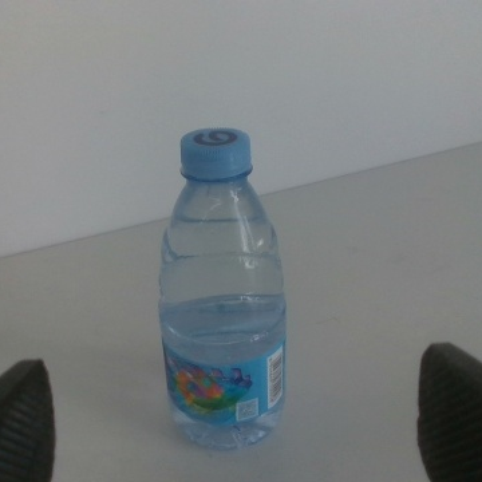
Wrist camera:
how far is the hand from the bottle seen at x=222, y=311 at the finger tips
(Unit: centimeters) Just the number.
17.5
